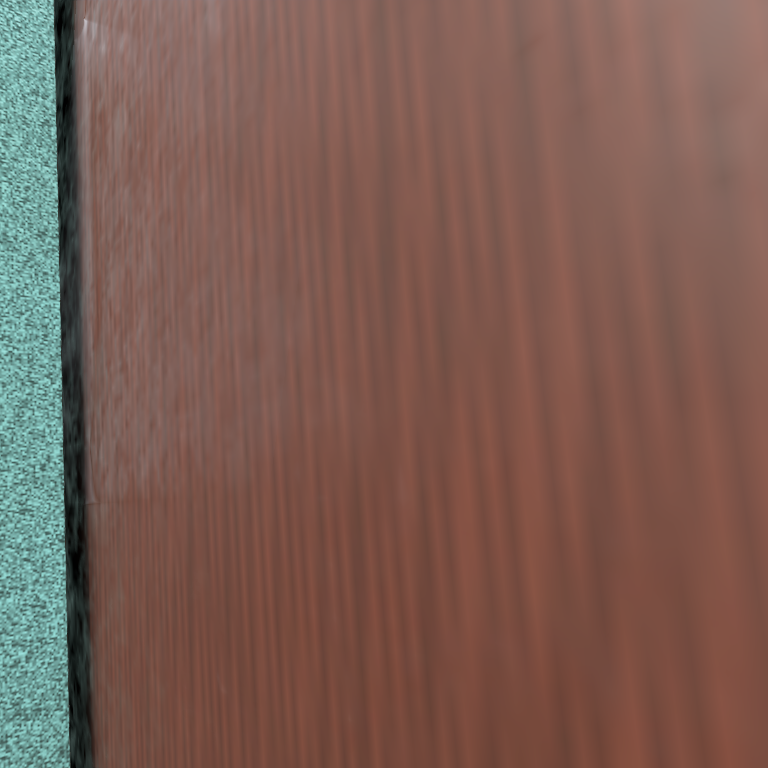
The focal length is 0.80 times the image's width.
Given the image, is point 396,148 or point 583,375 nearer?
point 583,375

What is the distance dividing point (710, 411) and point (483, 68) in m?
0.217

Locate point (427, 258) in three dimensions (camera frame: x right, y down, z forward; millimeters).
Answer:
(26, -75, 368)

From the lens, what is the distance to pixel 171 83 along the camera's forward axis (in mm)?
697

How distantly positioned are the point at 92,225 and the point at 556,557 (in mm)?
905

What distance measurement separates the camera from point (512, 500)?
317mm

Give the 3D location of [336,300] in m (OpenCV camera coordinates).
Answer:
(-0.034, -0.059, 0.441)

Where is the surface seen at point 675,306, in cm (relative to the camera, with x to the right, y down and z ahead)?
(11.9, -3.2, 25.3)

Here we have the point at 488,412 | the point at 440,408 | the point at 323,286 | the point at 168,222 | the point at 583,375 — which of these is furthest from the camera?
the point at 168,222

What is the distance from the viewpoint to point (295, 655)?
1.572 feet

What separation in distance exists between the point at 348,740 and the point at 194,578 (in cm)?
27.3

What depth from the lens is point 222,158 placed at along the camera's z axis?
0.591 m

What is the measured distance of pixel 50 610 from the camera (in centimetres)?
89.3

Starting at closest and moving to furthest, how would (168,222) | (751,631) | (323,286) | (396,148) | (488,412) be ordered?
(751,631) < (488,412) < (396,148) < (323,286) < (168,222)

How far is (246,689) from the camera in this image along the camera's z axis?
1.778ft

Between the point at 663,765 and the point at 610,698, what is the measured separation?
1.18 inches

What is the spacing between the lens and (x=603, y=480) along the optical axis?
0.277 m

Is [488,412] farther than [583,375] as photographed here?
Yes

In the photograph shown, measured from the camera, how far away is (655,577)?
0.258m

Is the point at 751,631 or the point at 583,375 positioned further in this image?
the point at 583,375

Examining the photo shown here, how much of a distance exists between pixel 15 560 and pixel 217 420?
0.505 meters

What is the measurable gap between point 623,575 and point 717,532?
0.047 meters

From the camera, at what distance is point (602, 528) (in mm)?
277
